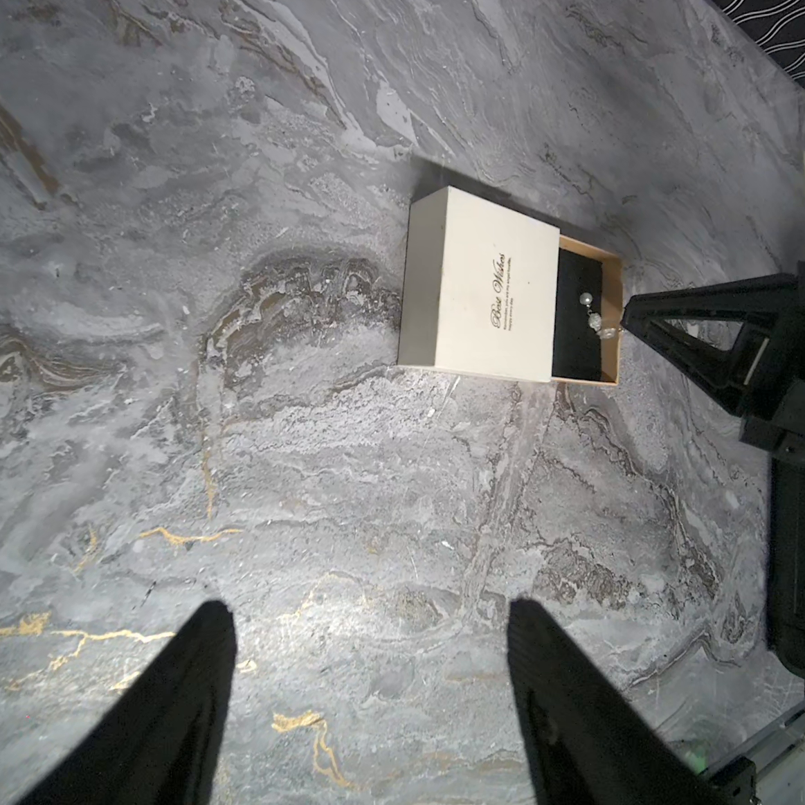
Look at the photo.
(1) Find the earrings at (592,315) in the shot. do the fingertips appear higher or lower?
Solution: Lower
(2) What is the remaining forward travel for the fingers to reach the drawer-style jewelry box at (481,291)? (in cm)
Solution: Around 18.8 cm
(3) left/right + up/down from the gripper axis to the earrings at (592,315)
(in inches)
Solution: Right by 6.2 in and down by 1.2 in
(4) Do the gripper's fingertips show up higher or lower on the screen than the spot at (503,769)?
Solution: Higher
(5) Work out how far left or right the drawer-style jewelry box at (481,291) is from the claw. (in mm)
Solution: Right by 61 mm
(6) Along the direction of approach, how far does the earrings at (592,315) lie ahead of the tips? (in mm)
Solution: Around 250 mm
